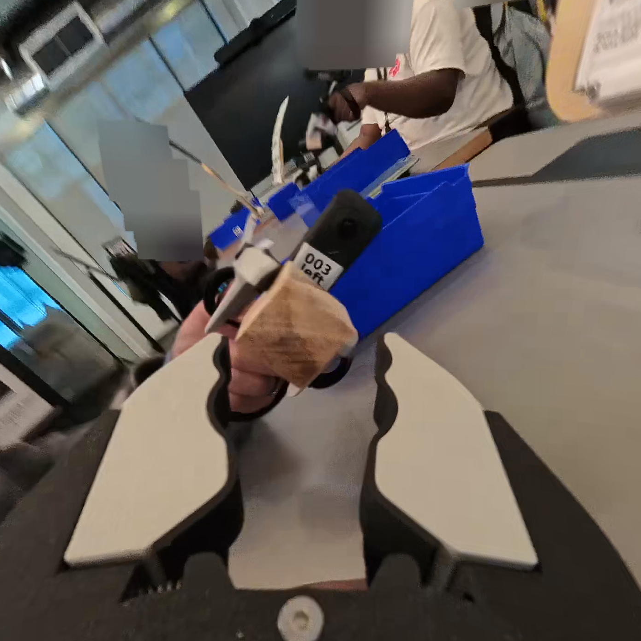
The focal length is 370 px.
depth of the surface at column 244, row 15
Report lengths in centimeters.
434.0 centimeters
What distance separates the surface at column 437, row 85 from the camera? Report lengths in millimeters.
1195 millimeters
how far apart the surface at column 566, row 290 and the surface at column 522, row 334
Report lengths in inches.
2.5 inches
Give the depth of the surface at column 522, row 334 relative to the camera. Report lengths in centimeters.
33.3 centimeters
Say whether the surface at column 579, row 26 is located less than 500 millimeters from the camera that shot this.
yes
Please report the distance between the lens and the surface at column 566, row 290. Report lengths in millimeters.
350 millimeters
